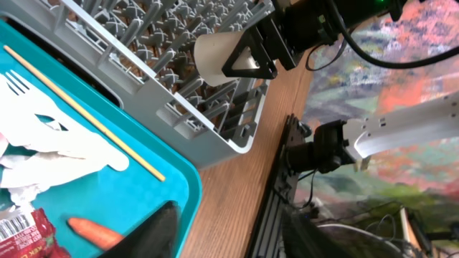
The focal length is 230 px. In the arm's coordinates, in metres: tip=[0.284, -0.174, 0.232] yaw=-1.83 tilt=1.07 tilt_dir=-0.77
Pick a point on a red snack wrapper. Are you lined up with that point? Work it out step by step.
Red snack wrapper: at (27, 230)
Going straight down, the gripper lands at: (88, 222)
Error right in the image ≈ -0.051 m
Error up in the image ≈ -0.008 m
Image right, in the arm's axes = (cos(yaw), sin(yaw)) = (cos(-1.83), sin(-1.83)) = (-0.256, -0.967)
Image up, in the arm's axes = (-sin(yaw), cos(yaw)) = (0.967, -0.256)
Move = error right × image right + error up × image up = -0.051 × (-0.256, -0.967) + (-0.008) × (0.967, -0.256) = (0.005, 0.051) m
New position = tip + move = (0.284, -0.174) + (0.005, 0.051) = (0.289, -0.123) m
Length of the move = √(0.005² + 0.051²) = 0.051 m
Lined up (within 0.02 m)? 0.051 ≥ 0.02, so no
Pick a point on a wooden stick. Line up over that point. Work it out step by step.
Wooden stick: at (54, 88)
Going straight down, the gripper lands at: (88, 222)
Error right in the image ≈ -0.069 m
Error up in the image ≈ 0.145 m
Image right, in the arm's axes = (cos(yaw), sin(yaw)) = (cos(-1.83), sin(-1.83)) = (-0.256, -0.967)
Image up, in the arm's axes = (-sin(yaw), cos(yaw)) = (0.967, -0.256)
Move = error right × image right + error up × image up = -0.069 × (-0.256, -0.967) + 0.145 × (0.967, -0.256) = (0.158, 0.030) m
New position = tip + move = (0.284, -0.174) + (0.158, 0.030) = (0.442, -0.144) m
Length of the move = √(0.158² + 0.030²) = 0.161 m
Lined up already (within 0.02 m)? 0.161 ≥ 0.02, so no
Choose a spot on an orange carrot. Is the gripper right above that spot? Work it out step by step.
Orange carrot: at (101, 236)
Going straight down, the gripper lands at: (88, 222)
Error right in the image ≈ 0.015 m
Error up in the image ≈ -0.014 m
Image right, in the arm's axes = (cos(yaw), sin(yaw)) = (cos(-1.83), sin(-1.83)) = (-0.256, -0.967)
Image up, in the arm's axes = (-sin(yaw), cos(yaw)) = (0.967, -0.256)
Move = error right × image right + error up × image up = 0.015 × (-0.256, -0.967) + (-0.014) × (0.967, -0.256) = (-0.017, -0.011) m
New position = tip + move = (0.284, -0.174) + (-0.017, -0.011) = (0.267, -0.185) m
Length of the move = √((-0.017)² + (-0.011)²) = 0.02025 m
Lined up (within 0.02 m)? 0.02025 ≥ 0.02, so no
